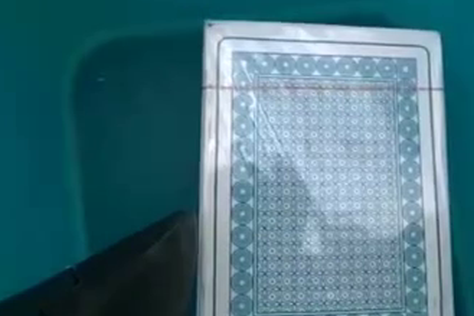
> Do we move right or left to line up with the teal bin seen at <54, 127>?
Left.
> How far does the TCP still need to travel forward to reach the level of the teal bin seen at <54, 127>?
2.2 centimeters.
